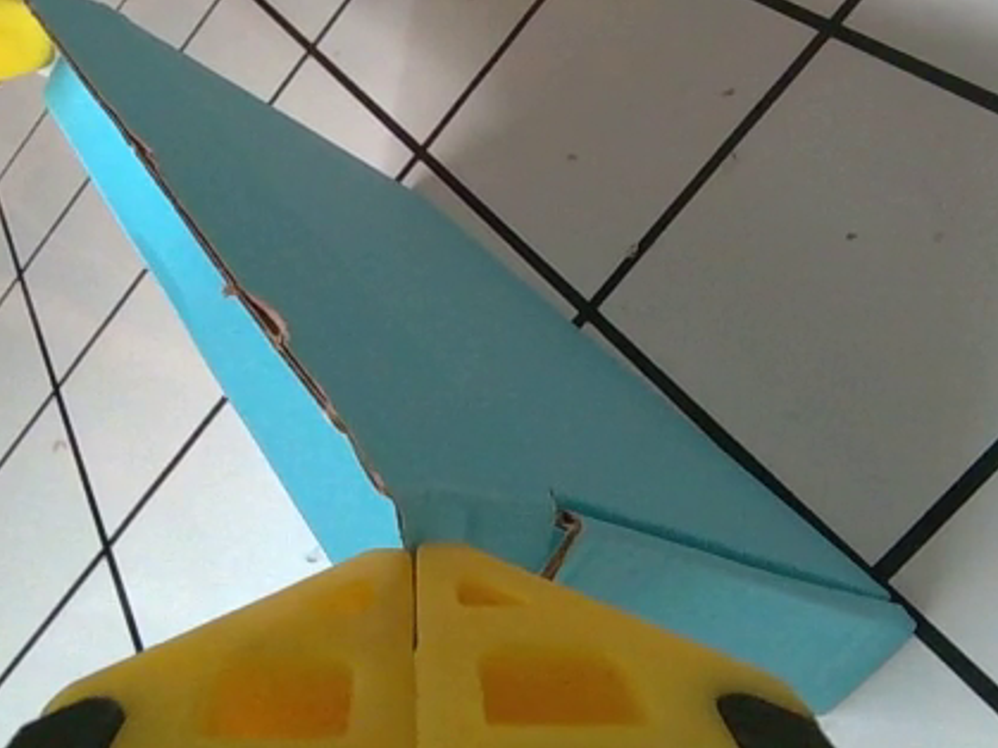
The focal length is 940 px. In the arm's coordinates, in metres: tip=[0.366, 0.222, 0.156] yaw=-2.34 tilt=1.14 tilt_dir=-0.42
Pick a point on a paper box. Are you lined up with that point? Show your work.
Paper box: pixel (418, 315)
Where the gripper would land if it went straight down: (845, 716)
Gap right in the image ~ -0.030 m
Gap up in the image ~ 0.060 m
Image right, in the arm's axes = (cos(yaw), sin(yaw)) = (cos(-2.34), sin(-2.34)) = (-0.696, -0.718)
Image up, in the arm's axes = (-sin(yaw), cos(yaw)) = (0.718, -0.696)
Move = gap right * image right + gap up * image up = -0.030 * (-0.696, -0.718) + 0.060 * (0.718, -0.696) = (0.064, -0.020) m
Goal = tip + move = (0.366, 0.222) + (0.064, -0.020) = (0.430, 0.202) m
Length of the move = sqrt(0.064**2 + (-0.020)**2) = 0.067 m
Lined up (within 0.02 m)? 0.067 >= 0.02, so no
